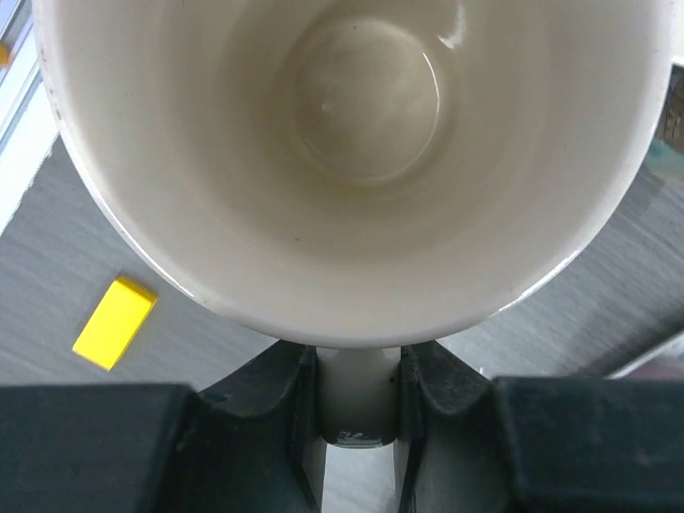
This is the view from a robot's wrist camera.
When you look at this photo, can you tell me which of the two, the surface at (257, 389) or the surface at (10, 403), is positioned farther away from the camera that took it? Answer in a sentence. Between the surface at (257, 389) and the surface at (10, 403), the more distant from the lens is the surface at (257, 389).
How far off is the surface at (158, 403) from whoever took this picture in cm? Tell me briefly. The surface at (158, 403) appears at a camera distance of 3.4cm.
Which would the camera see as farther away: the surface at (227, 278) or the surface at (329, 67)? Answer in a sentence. Of the pair the surface at (227, 278) and the surface at (329, 67), the one farther out is the surface at (329, 67).
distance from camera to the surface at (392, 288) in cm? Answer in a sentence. Looking through the camera, the surface at (392, 288) is about 9.3cm away.
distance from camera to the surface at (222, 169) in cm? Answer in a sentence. The surface at (222, 169) has a depth from the camera of 10.7cm.
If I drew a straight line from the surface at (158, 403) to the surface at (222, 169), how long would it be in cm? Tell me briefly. The surface at (158, 403) and the surface at (222, 169) are 8.1cm apart.
